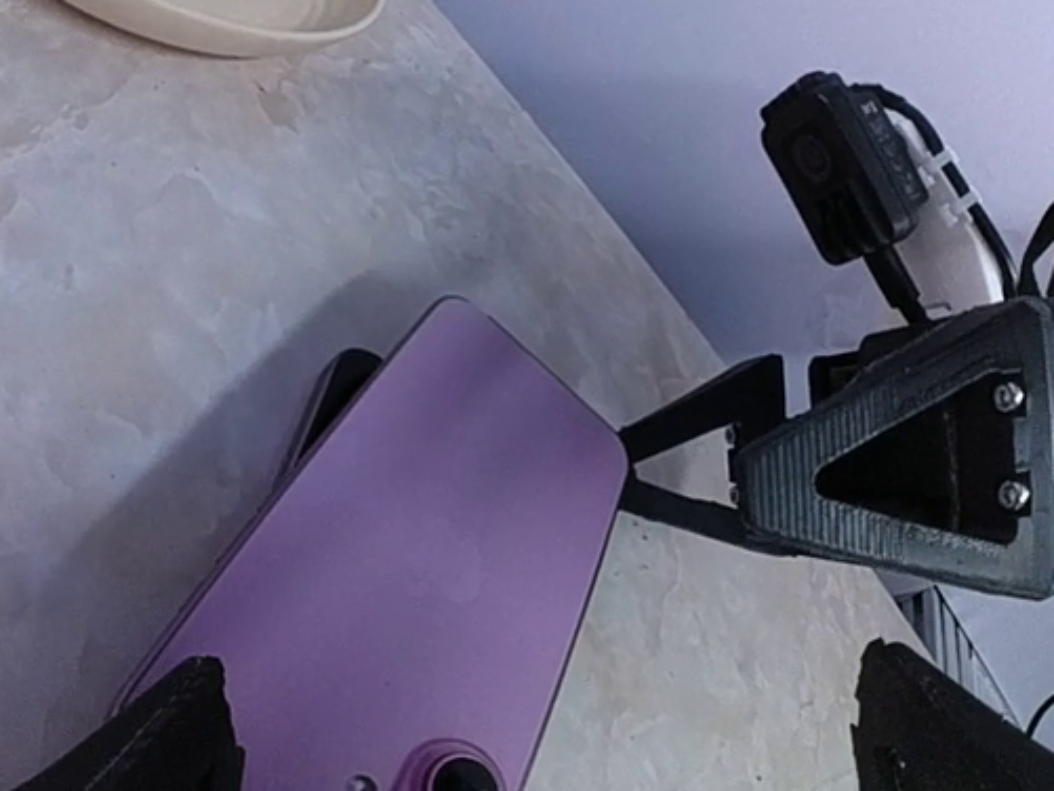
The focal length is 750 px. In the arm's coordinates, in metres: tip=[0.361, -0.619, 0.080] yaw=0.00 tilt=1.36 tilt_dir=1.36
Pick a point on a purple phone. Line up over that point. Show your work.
Purple phone: at (390, 625)
Spot straight below the gripper: (390, 747)
Gap right in the picture ≈ -0.003 m
Gap up in the picture ≈ 0.023 m
Picture right, in the arm's axes = (cos(yaw), sin(yaw)) = (cos(0.00), sin(0.00)) = (1.000, 0.000)
Picture up, in the arm's axes = (-sin(yaw), cos(yaw)) = (0.000, 1.000)
Move = gap right × picture right + gap up × picture up = -0.003 × (1.000, 0.000) + 0.023 × (0.000, 1.000) = (-0.003, 0.023) m
Goal = tip + move = (0.361, -0.619) + (-0.003, 0.023) = (0.358, -0.596) m
Length of the move = √((-0.003)² + 0.023²) = 0.023 m
Lined up already (within 0.02 m)? 0.023 ≥ 0.02, so no
